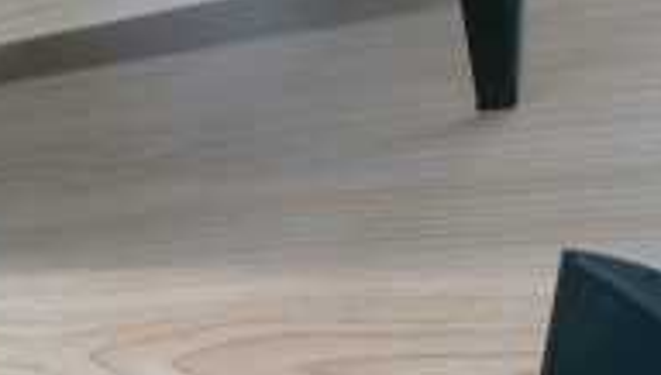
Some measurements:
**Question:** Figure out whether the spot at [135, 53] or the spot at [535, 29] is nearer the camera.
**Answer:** the spot at [535, 29]

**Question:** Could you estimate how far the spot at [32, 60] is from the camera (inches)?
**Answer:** 23.2 inches

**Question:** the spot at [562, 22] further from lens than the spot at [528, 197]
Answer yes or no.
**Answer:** yes

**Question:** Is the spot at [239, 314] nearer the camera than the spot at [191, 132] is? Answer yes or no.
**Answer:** yes

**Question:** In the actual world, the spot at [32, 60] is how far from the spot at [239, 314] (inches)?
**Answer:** 16.2 inches

